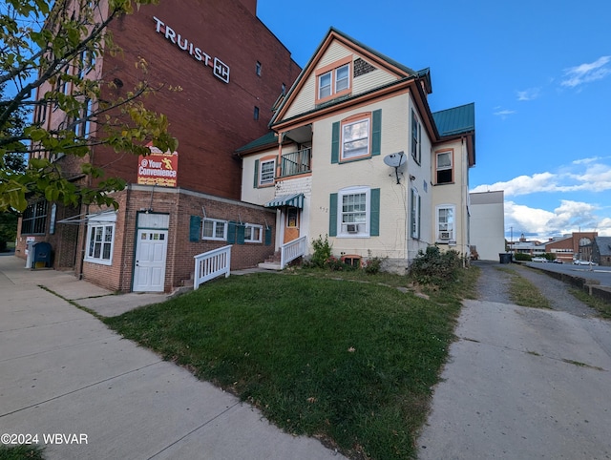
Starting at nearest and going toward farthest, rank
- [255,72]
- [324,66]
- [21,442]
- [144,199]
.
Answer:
[21,442]
[144,199]
[324,66]
[255,72]

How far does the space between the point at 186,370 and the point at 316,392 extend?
1941 mm

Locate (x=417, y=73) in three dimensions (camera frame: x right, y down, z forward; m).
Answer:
(4.29, -6.01, 10.46)

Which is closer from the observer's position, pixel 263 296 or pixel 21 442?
pixel 21 442

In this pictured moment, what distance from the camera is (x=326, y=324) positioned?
4.84 metres

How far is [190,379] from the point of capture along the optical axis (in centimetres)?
361

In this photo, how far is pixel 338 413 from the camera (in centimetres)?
282

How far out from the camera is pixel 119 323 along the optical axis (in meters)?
5.82

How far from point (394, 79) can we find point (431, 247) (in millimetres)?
6940

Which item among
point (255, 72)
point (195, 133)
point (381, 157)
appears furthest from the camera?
point (255, 72)

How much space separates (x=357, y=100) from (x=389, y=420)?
11731 millimetres

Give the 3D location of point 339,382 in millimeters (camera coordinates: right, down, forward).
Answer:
(409, 1836, 3297)

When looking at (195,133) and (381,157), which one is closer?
(381,157)

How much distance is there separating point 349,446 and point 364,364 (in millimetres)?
1268

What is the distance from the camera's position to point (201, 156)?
16188mm

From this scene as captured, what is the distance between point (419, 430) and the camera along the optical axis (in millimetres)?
2625

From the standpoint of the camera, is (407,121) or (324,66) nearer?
(407,121)

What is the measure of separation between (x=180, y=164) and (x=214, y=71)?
6761mm

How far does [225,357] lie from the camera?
404 centimetres

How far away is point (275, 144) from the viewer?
1555 centimetres

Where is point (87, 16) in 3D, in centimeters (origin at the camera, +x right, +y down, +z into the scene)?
(-254, -249, 319)

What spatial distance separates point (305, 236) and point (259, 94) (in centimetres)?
1368

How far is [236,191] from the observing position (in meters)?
18.0
